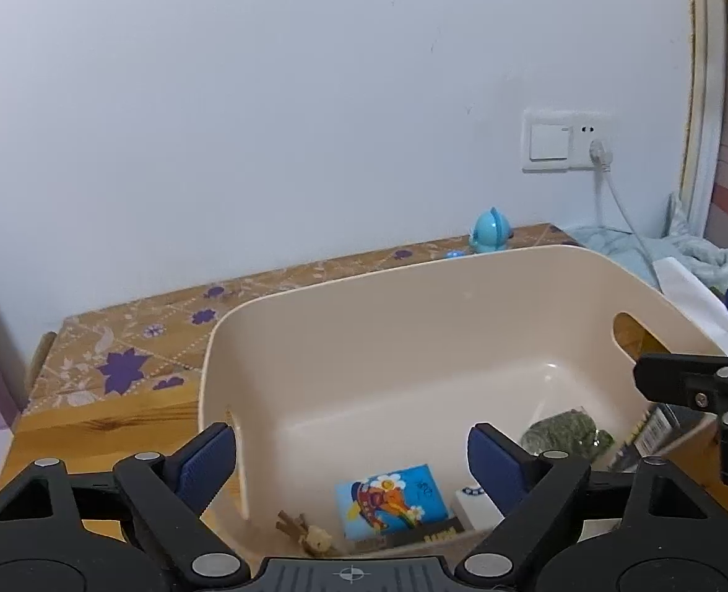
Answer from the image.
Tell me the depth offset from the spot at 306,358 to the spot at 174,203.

Approximately 19.0 centimetres.

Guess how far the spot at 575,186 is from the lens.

I'd say 67.0 centimetres.

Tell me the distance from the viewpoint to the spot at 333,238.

I'd say 61.0 centimetres.

